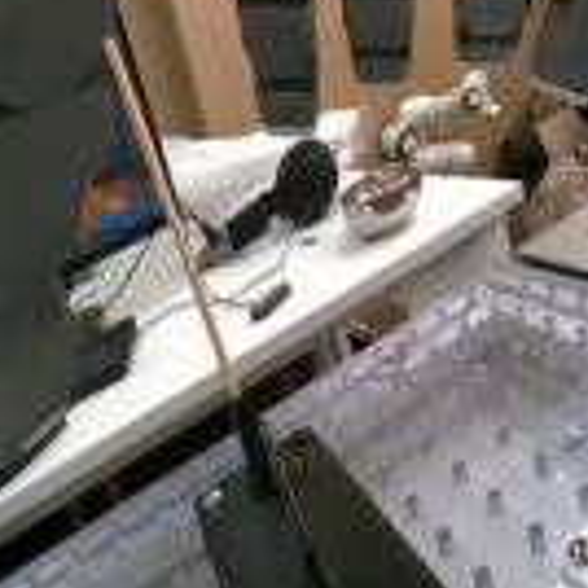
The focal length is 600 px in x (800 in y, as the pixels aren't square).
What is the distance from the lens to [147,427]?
2.099 feet

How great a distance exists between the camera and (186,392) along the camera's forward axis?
65.0cm

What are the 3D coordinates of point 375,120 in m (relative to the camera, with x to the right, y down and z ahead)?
(0.373, -0.597, 2.731)

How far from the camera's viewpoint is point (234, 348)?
2.256ft

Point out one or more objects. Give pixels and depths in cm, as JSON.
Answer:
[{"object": "metal bowl", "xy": [379, 199], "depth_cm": 78.6}]

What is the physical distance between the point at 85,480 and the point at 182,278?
0.436m

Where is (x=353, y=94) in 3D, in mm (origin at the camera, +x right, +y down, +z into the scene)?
(268, -676, 2684)

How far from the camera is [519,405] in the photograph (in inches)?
11.17

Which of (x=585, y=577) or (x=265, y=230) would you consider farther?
(x=265, y=230)

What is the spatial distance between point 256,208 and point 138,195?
0.677 feet

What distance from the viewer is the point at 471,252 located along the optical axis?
75.7cm

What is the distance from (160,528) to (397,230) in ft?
1.765

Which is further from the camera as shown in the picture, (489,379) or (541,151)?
(541,151)

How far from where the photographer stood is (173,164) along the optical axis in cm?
101.7

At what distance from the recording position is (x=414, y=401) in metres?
0.324

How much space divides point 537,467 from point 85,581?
0.742 feet

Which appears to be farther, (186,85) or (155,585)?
(186,85)

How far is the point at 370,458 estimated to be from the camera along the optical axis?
0.298m
